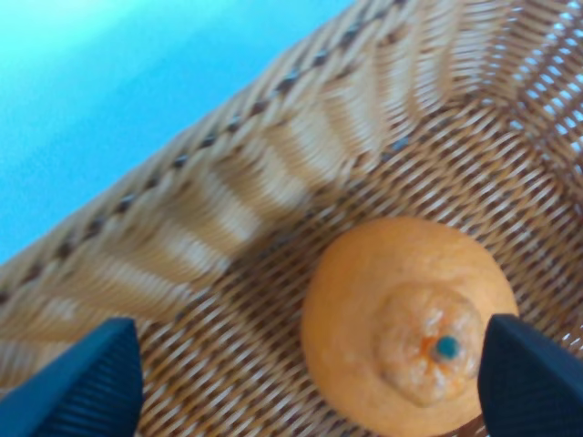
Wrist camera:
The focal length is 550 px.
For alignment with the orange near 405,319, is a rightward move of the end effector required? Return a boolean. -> True
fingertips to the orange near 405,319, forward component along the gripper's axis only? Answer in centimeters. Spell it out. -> Five centimetres.
